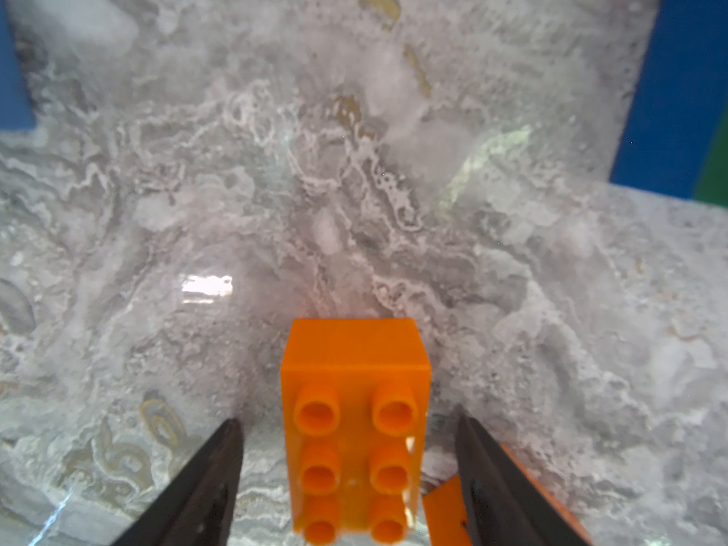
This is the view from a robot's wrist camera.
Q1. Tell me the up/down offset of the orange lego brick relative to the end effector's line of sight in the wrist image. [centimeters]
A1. Target offset 2.4 centimeters up.

